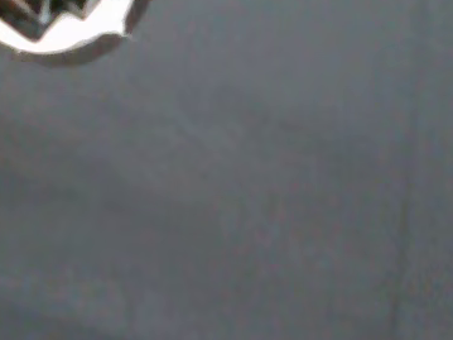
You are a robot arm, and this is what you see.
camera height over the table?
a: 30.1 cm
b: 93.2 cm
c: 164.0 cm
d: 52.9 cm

a: 30.1 cm

